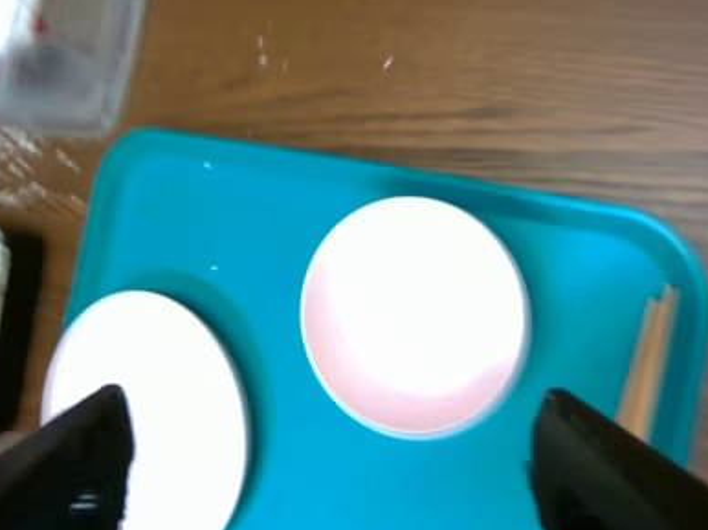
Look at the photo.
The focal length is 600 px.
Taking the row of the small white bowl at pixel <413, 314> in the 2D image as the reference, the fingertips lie below it.
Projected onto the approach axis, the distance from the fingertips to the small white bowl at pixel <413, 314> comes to 7.6 inches.
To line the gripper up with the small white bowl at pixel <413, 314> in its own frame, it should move 1.7 inches to the right and 4.6 inches down.
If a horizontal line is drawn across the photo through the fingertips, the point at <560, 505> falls below it.
